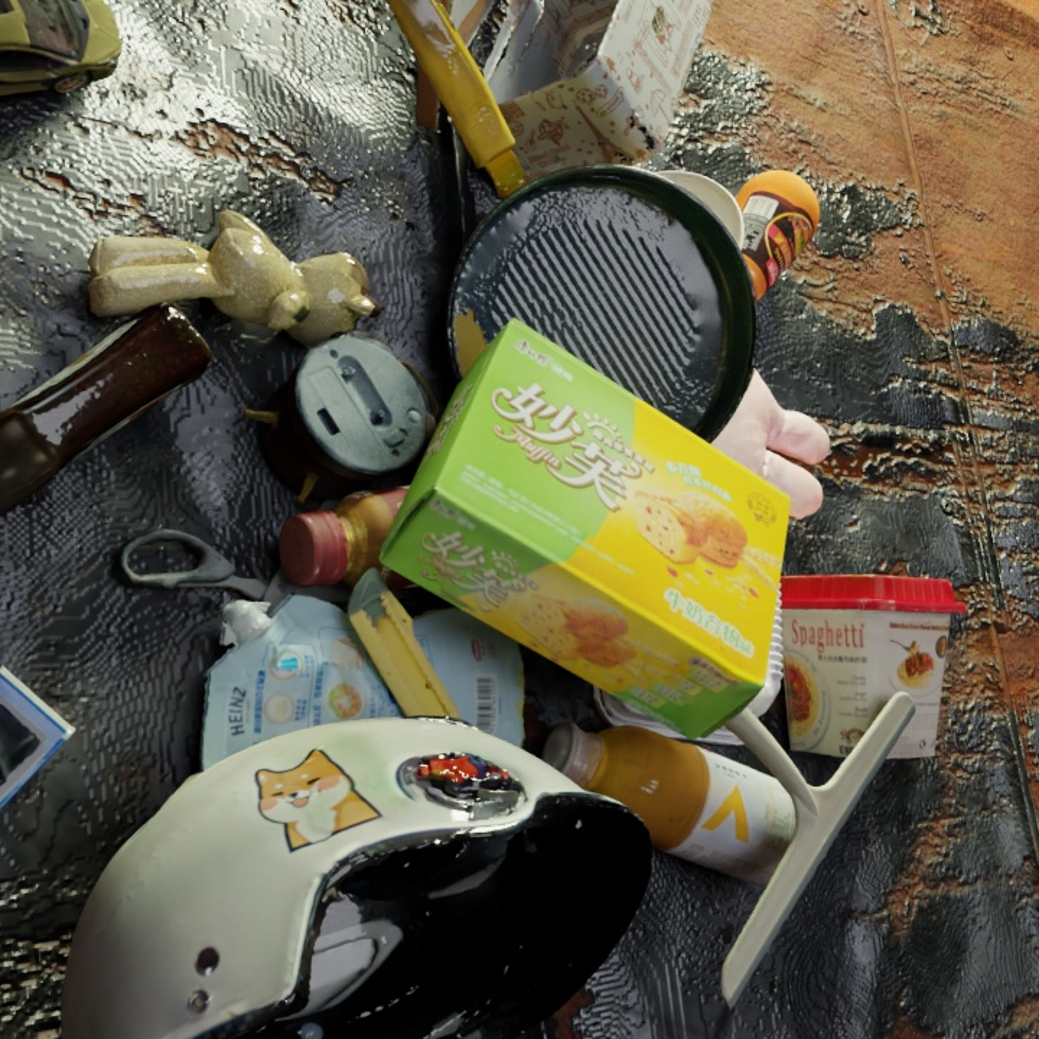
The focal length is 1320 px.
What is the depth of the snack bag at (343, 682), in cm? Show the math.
Edges: (205, 686), (523, 662)
Actual span ~ 17.3 cm
Apparent span = sqrt((523 - 205)**2 + (686 - 662)**2) = 319 px
Distance = focal length * actual span / apparent span = 1320 * 17.3 / 319 = 71.6 cm
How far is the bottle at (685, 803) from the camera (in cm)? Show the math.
Edges: (545, 745), (789, 842)
Actual span ~ 16.3 cm
Apparent span = sqrt((789 - 545)**2 + (842 - 745)**2) = 263 px
Distance = focal length * actual span / apparent span = 1320 * 16.3 / 263 = 81.8 cm
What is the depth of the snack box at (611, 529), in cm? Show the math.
Edges: (414, 473), (768, 673)
Actual span ~ 22.7 cm
Apparent span = sqrt((768 - 414)**2 + (673 - 473)**2) = 407 px
Distance = focal length * actual span / apparent span = 1320 * 22.7 / 407 = 73.6 cm
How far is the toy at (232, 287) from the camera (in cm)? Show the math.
Edges: (89, 263), (376, 303)
Actual span ~ 16.0 cm
Apparent span = sqrt((376 - 89)**2 + (303 - 263)**2) = 290 px
Distance = focal length * actual span / apparent span = 1320 * 16.0 / 290 = 72.8 cm
